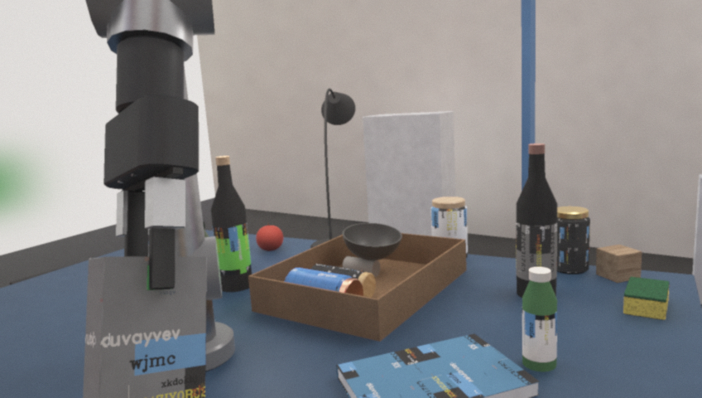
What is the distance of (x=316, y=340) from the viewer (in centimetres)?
90.5

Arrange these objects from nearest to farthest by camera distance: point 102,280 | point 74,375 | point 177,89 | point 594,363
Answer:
point 102,280 < point 177,89 < point 594,363 < point 74,375

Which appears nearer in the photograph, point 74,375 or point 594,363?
point 594,363

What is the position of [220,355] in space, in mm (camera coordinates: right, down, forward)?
(-209, 250, 832)

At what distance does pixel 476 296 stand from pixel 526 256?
0.130 m

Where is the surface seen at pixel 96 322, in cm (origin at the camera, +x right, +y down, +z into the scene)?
(-21.0, 10.2, 42.8)

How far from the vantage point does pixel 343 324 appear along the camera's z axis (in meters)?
0.924

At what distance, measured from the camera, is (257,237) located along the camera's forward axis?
1458 mm

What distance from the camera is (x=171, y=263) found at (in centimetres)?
45.3

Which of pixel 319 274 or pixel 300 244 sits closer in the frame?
pixel 319 274

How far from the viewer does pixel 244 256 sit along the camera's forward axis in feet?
3.829

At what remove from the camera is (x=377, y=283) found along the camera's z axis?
1152 millimetres

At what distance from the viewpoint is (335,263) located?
50.48 inches

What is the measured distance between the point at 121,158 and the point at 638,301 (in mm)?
866

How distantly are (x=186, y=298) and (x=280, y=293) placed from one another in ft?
1.754

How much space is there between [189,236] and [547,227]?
2.122ft

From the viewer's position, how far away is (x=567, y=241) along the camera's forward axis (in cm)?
112.6

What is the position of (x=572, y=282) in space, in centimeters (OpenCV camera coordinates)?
(46.7, 17.6, 109.6)

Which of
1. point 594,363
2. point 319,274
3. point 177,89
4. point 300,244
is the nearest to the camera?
point 177,89

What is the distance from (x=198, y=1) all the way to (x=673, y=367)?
0.788 metres

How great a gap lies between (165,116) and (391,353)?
20.44 inches

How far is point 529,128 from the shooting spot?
2.370 metres

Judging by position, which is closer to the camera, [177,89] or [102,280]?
[102,280]
